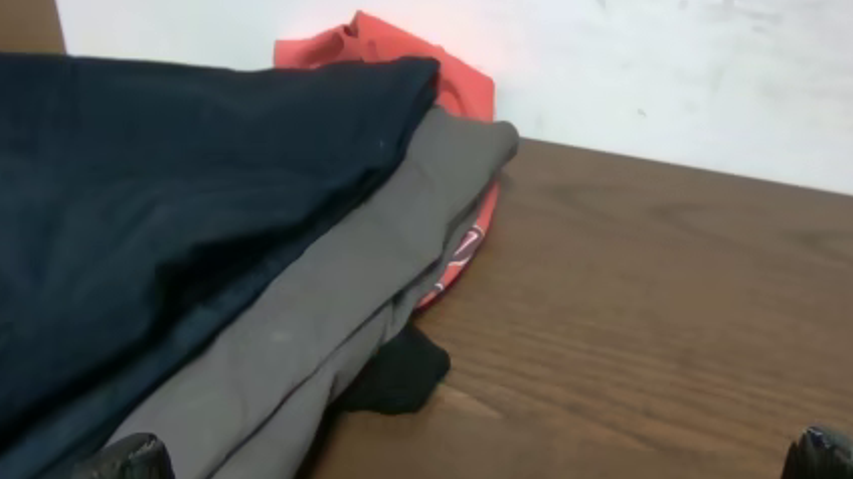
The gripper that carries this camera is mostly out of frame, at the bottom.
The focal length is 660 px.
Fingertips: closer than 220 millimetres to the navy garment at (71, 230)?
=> no
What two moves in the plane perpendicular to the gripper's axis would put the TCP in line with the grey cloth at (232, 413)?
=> left: 99 millimetres, down: 106 millimetres
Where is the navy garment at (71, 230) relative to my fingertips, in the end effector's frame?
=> left: 200 millimetres, down: 65 millimetres, forward: 213 millimetres
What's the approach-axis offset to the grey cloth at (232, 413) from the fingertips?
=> 130 millimetres
